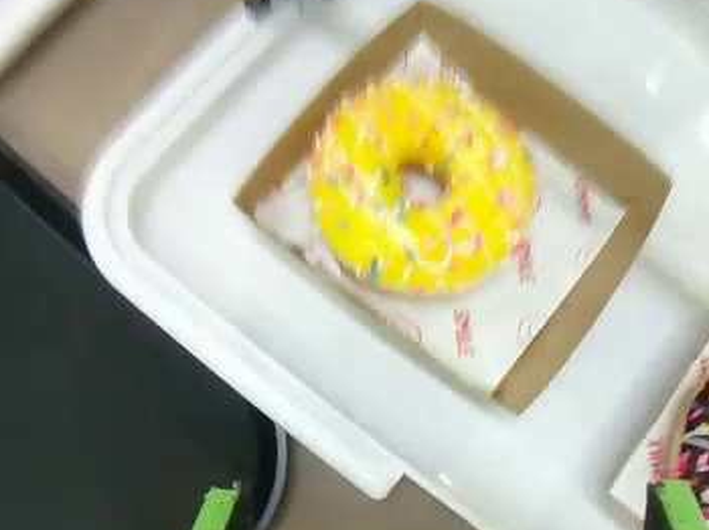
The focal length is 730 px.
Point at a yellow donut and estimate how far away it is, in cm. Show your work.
Pixel: (408, 249)
Opposite edges: (312, 187), (533, 187)
Size in pixels = 533 - 312 = 221 px
Physical size ≈ 9.0 cm
Depth = focal length · physical size / size in pixels = 730 · 9.0 / 221 = 29.7 cm
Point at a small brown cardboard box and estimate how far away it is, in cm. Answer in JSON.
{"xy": [543, 110], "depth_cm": 32.1}
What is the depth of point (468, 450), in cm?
29.7
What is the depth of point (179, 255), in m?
0.296
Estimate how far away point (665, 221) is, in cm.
33.8
